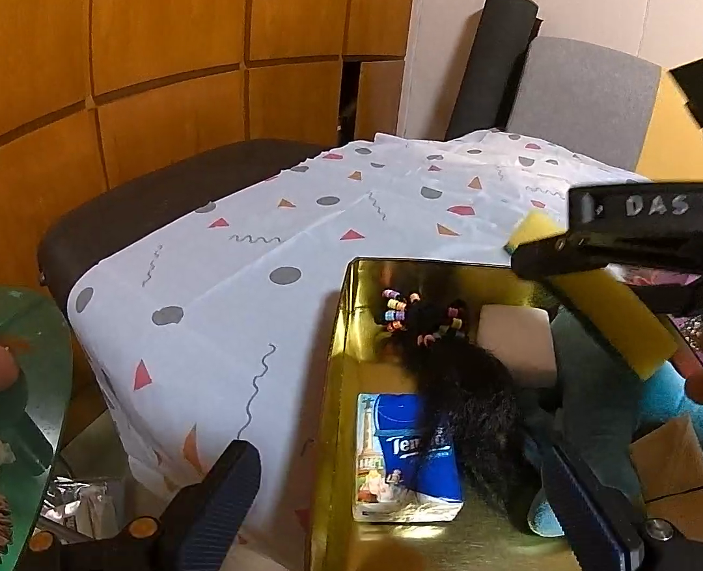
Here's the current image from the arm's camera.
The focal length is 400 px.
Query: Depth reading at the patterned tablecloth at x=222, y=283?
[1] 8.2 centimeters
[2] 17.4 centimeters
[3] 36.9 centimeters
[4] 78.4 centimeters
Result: [3]
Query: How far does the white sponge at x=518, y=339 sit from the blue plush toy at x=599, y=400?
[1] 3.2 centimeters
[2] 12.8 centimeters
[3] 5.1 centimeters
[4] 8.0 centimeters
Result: [4]
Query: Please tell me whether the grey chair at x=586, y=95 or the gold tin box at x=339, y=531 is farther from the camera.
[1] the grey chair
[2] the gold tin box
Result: [1]
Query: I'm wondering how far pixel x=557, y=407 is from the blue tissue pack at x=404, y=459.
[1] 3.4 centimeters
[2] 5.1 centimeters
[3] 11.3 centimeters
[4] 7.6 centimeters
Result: [3]
